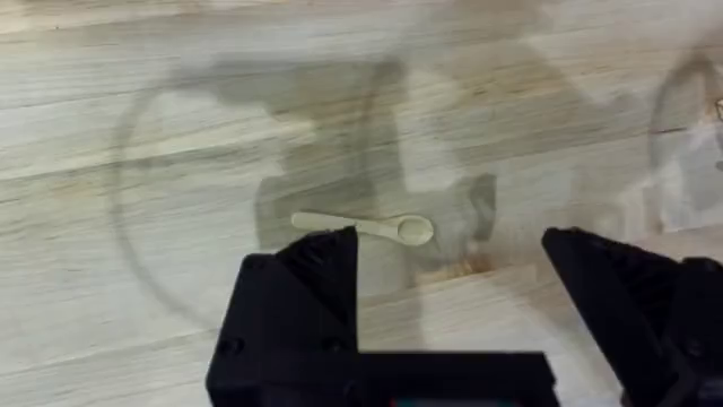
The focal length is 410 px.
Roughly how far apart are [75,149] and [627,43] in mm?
431

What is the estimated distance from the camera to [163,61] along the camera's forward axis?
287 millimetres

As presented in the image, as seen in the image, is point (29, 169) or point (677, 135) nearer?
point (29, 169)

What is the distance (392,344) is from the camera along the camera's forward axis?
34.7 centimetres

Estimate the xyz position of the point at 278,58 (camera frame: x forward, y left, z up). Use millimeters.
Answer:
(298, 58, 108)

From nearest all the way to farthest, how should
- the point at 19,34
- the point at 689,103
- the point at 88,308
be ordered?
1. the point at 19,34
2. the point at 88,308
3. the point at 689,103

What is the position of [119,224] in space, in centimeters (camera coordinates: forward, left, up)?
(29.9, 17.4, -1.2)

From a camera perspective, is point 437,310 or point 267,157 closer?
point 267,157

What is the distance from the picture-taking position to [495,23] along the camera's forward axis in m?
0.318

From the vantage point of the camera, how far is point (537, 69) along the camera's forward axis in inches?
12.92

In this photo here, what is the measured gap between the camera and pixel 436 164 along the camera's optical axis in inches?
12.91

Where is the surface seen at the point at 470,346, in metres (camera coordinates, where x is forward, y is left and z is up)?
(0.358, -0.098, -0.121)

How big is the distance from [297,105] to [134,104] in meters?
0.113

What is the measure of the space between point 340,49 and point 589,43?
0.661 feet

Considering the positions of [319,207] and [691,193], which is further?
[691,193]

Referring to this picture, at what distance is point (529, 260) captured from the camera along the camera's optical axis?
35.3 centimetres

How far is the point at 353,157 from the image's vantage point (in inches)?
12.48

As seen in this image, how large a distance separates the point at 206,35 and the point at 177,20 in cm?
2.0

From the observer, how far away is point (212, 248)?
31.2 cm

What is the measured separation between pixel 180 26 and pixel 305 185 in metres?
0.140

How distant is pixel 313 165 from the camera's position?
31.4cm

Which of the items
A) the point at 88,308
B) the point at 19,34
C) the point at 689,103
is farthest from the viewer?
the point at 689,103

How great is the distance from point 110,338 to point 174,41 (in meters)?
0.224
